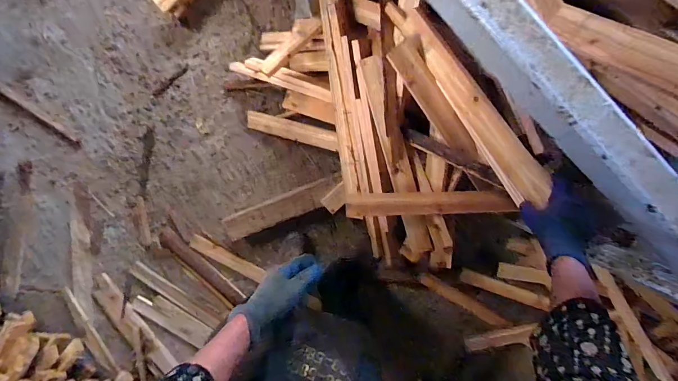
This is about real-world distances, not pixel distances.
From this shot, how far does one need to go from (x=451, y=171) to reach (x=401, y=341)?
1.849ft

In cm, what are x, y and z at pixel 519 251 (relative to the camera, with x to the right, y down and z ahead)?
(50.0, 16.9, 99.0)

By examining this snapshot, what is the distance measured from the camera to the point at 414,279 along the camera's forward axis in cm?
110.0

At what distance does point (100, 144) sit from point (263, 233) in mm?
598

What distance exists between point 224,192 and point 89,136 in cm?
47.0

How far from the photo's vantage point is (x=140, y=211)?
116.3cm

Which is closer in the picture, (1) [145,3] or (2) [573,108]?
(2) [573,108]

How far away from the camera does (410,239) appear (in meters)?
0.917

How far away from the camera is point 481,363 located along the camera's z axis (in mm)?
988

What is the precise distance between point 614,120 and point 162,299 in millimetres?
1259

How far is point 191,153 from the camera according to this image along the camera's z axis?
44.48 inches

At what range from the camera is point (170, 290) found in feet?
3.841

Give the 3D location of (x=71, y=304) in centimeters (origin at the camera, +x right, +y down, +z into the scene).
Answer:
(-86.5, 36.9, 115.4)

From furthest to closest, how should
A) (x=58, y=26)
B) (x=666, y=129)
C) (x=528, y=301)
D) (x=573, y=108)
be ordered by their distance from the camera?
(x=58, y=26), (x=528, y=301), (x=666, y=129), (x=573, y=108)

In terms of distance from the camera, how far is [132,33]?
3.549ft

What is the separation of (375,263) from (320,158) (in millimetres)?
373

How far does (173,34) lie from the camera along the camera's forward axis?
3.555 ft

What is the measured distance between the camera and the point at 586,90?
32.1 centimetres

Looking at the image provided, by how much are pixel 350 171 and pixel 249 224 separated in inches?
14.17

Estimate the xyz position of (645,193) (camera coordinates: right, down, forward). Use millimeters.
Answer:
(287, 2, 334)

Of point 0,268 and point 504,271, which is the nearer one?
point 504,271

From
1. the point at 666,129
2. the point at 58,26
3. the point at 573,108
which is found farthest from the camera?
the point at 58,26

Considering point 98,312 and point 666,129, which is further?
point 98,312
